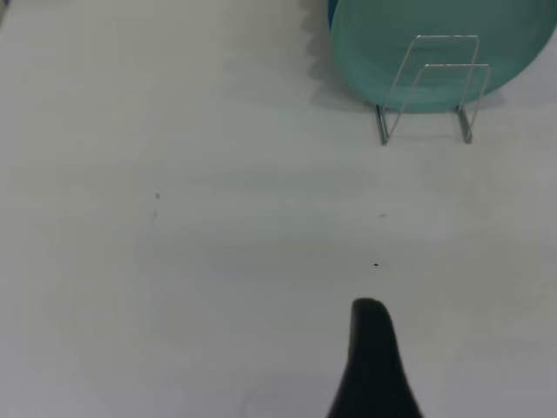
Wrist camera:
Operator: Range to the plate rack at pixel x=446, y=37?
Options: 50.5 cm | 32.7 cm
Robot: 50.5 cm
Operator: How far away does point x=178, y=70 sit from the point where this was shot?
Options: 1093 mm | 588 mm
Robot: 588 mm
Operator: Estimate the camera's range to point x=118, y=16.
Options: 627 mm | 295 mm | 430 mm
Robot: 627 mm
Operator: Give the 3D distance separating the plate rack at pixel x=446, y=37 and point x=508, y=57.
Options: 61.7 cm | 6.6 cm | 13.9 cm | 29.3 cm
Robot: 6.6 cm
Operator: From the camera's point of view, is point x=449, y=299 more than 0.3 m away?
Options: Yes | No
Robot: Yes
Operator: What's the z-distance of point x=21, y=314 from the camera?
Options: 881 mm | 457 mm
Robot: 457 mm
